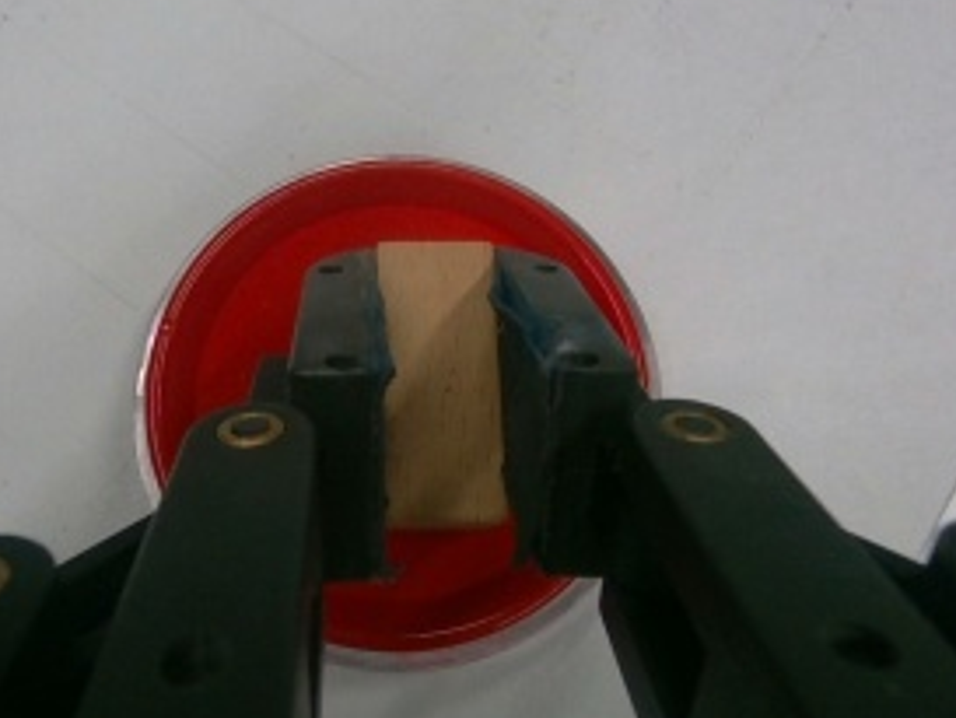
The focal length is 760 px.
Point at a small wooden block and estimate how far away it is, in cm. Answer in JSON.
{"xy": [442, 380], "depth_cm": 9.9}
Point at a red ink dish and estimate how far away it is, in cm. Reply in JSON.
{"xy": [229, 366], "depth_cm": 11.7}
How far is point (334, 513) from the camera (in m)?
0.084
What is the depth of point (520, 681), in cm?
11.7
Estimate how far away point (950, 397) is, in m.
0.129
